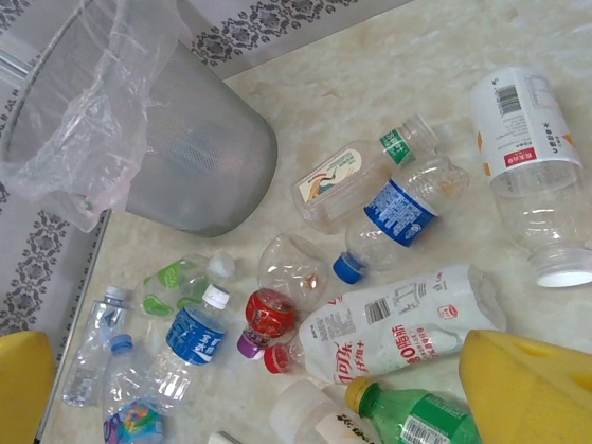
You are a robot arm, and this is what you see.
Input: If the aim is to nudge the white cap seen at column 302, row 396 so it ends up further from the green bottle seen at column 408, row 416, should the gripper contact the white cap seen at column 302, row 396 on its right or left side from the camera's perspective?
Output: right
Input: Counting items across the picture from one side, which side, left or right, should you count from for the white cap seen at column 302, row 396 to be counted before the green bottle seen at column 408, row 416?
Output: left
